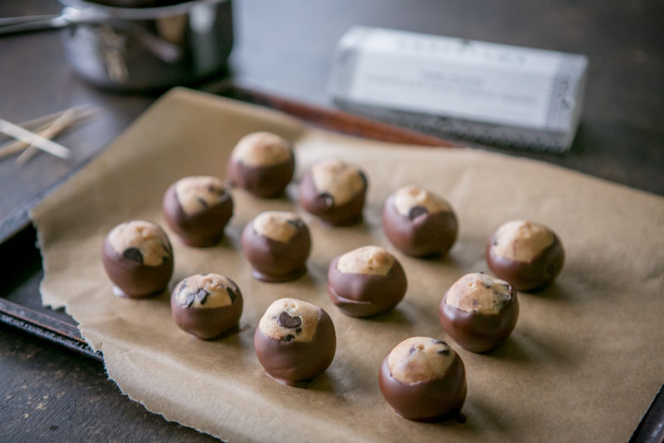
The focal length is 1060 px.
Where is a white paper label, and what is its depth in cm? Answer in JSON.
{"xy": [453, 76], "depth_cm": 56.3}
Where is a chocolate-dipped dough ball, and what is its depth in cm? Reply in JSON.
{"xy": [423, 380], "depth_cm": 38.0}
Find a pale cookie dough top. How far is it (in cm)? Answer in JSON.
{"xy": [420, 359], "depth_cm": 38.3}
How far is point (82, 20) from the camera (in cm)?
54.6
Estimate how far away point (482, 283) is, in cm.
41.8
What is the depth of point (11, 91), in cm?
60.3
